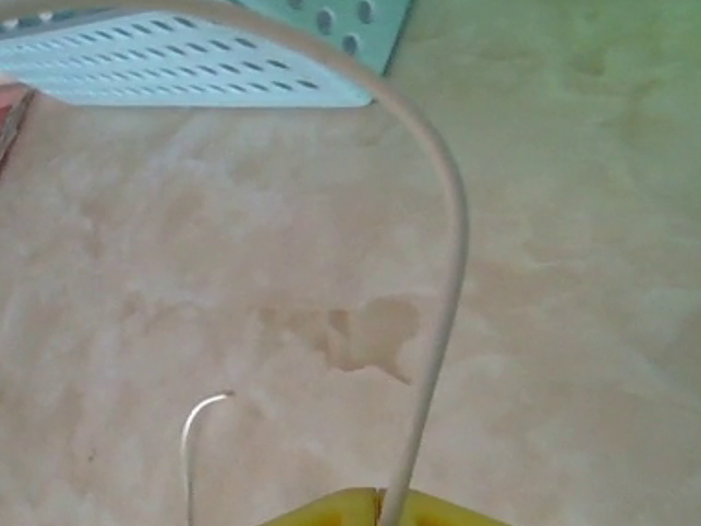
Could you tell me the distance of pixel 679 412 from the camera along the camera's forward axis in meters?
0.170

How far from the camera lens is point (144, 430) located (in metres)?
0.301

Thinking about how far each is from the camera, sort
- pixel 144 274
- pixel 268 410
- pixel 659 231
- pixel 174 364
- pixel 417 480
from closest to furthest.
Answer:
pixel 659 231 → pixel 417 480 → pixel 268 410 → pixel 174 364 → pixel 144 274

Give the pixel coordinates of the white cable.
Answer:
(456, 264)

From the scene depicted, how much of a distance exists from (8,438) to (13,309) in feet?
0.265

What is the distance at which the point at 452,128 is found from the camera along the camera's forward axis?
0.248 m

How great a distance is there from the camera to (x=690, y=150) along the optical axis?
190mm

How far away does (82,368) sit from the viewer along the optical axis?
13.74 inches

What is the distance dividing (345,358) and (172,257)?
0.124 meters

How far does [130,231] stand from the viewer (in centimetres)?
36.5

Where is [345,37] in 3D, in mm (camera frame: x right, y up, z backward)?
(-2, 80, -258)

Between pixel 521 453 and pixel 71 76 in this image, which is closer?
pixel 521 453

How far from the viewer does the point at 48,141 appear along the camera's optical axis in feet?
1.548

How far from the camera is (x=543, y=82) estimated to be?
0.230m

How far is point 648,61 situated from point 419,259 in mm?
91

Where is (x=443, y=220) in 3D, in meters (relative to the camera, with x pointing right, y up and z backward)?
(0.031, 0.014, -0.237)

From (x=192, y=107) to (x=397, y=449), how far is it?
0.725ft

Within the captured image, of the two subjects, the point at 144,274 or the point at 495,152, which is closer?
the point at 495,152
